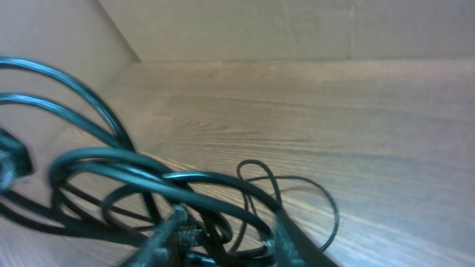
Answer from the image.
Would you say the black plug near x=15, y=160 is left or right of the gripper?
left

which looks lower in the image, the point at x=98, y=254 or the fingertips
the point at x=98, y=254

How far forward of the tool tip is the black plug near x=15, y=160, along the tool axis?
approx. 1.2 centimetres

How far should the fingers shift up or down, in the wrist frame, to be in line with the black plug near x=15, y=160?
2.0 centimetres up

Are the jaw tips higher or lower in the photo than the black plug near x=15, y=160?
lower

